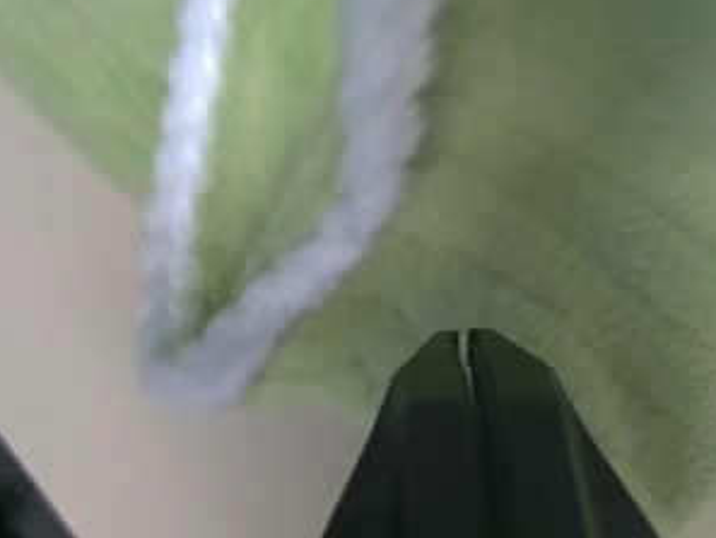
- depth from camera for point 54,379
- 0.225 meters
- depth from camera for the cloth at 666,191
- 0.171 meters
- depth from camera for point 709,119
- 0.172 meters
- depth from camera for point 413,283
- 0.187 meters
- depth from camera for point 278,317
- 0.193 meters
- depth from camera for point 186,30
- 0.202 meters
